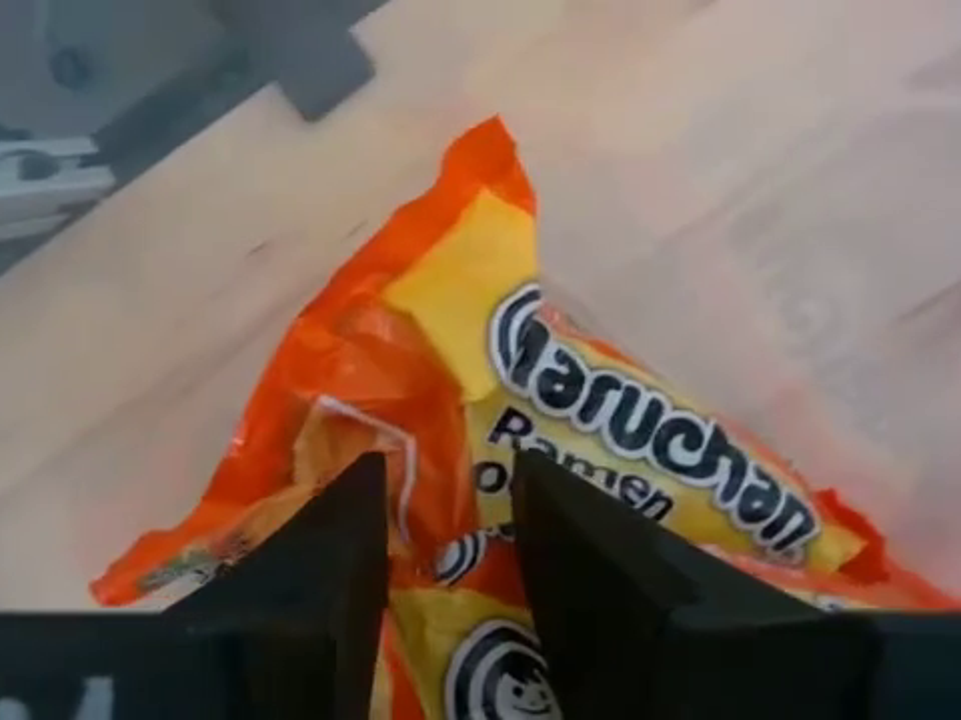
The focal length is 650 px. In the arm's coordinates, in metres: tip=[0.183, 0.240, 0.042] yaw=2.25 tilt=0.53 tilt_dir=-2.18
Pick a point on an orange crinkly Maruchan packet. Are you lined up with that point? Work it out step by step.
Orange crinkly Maruchan packet: at (601, 433)
Going straight down, the gripper lands at: (457, 475)
Gap right in the image ≈ 0.023 m
Gap up in the image ≈ 0.007 m
Image right, in the arm's axes = (cos(yaw), sin(yaw)) = (cos(2.25), sin(2.25)) = (-0.628, 0.778)
Image up, in the arm's axes = (-sin(yaw), cos(yaw)) = (-0.778, -0.628)
Move = gap right × image right + gap up × image up = 0.023 × (-0.628, 0.778) + 0.007 × (-0.778, -0.628) = (-0.020, 0.013) m
Goal = tip + move = (0.183, 0.240) + (-0.020, 0.013) = (0.163, 0.253) m
Length of the move = √((-0.020)² + 0.013²) = 0.024 m
Lined up (within 0.02 m)? 0.024 ≥ 0.02, so no
